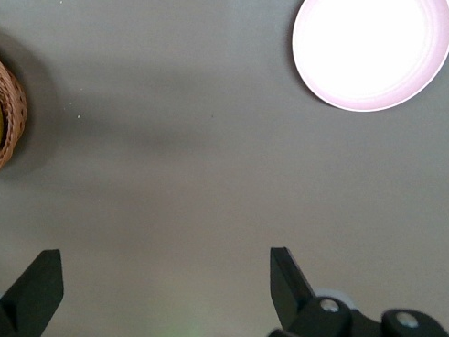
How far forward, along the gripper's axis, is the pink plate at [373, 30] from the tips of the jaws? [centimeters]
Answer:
33
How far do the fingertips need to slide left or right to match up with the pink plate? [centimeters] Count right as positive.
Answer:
26
